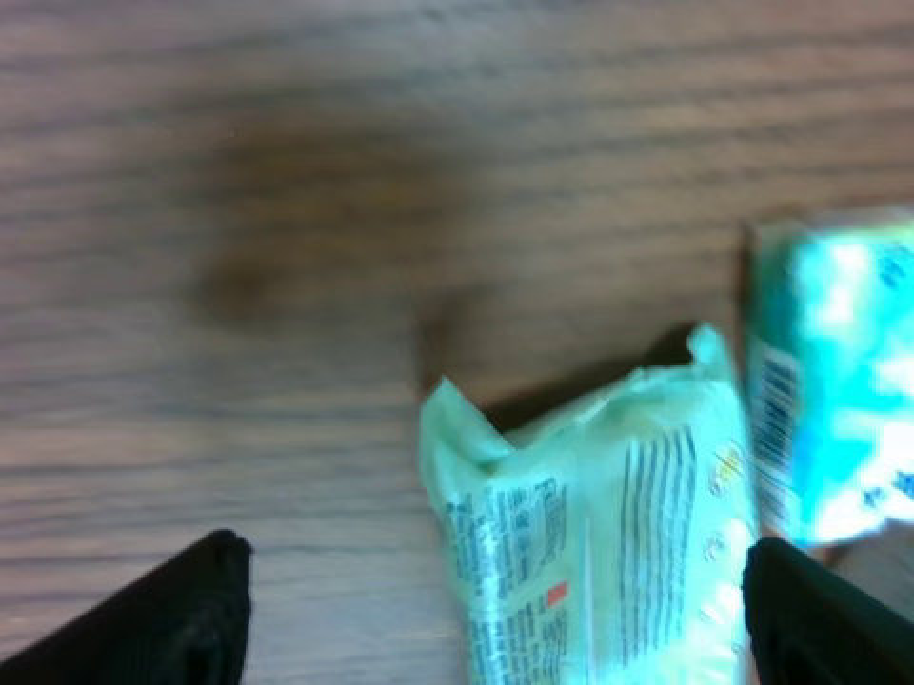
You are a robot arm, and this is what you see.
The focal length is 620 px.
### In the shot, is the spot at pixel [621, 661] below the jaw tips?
yes

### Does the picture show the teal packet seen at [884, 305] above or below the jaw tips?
above

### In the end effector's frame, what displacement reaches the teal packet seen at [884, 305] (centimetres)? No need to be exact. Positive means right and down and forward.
[+8, -2, +5]

